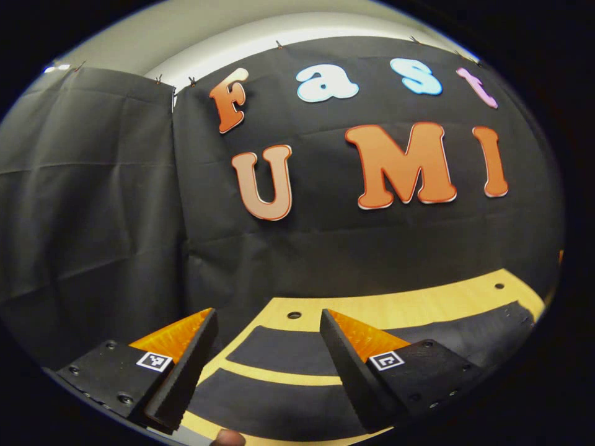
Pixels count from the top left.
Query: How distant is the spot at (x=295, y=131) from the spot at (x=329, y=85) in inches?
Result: 12.1 inches.
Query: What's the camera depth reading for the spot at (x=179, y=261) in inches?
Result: 33.9 inches.
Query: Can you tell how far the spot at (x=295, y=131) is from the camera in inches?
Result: 29.5 inches.
